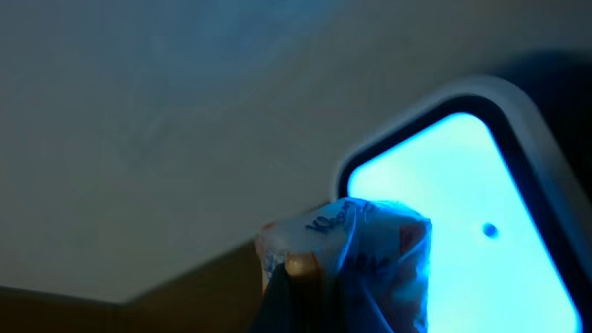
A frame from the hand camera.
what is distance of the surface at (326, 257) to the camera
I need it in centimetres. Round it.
8 centimetres

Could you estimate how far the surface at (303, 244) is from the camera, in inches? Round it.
3 inches

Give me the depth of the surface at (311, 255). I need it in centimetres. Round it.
8 centimetres

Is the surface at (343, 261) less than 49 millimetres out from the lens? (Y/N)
N

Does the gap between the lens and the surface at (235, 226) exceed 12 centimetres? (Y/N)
Y

